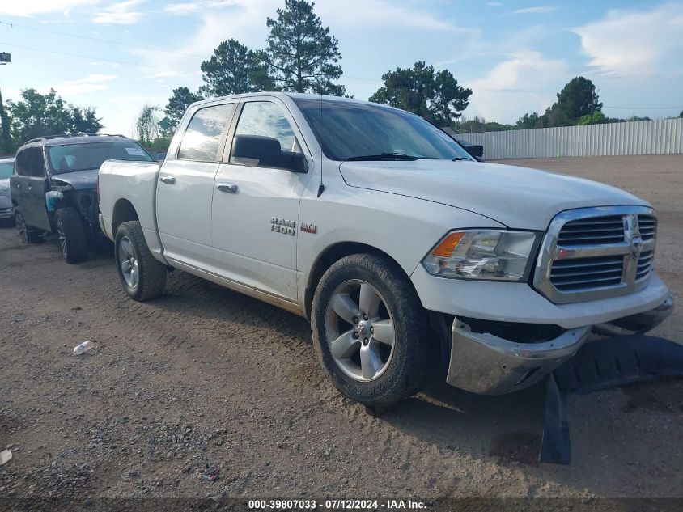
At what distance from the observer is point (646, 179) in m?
18.5

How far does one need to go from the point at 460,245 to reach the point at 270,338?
2392mm

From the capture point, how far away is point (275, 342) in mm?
4754

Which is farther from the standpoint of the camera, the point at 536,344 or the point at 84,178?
the point at 84,178

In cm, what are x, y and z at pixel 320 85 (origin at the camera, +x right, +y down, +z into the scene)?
(-176, -1400, 4803)

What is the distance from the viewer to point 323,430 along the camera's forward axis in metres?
3.30

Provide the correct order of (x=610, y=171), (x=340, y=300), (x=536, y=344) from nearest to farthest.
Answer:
(x=536, y=344) < (x=340, y=300) < (x=610, y=171)

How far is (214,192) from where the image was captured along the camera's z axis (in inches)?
181

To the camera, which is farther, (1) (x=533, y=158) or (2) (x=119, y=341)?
(1) (x=533, y=158)

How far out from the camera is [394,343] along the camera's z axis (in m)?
3.16

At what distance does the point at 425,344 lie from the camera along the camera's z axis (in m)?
3.07

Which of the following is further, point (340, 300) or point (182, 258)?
point (182, 258)

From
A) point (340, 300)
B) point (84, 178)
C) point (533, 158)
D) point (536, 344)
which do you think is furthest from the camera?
point (533, 158)

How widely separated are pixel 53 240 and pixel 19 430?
8.33m

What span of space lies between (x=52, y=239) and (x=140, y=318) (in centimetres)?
659

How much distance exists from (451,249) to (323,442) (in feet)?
4.11

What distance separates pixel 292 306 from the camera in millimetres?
4051

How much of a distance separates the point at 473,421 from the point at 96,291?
494 cm

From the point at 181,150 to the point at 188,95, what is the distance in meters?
54.4

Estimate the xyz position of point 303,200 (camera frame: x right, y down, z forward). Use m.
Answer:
(-0.25, -0.36, 3.80)

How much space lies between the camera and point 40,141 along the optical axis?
31.2ft

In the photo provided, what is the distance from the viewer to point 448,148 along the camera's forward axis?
15.4 feet

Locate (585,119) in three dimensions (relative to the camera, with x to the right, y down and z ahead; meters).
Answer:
(24.73, -13.86, 59.39)
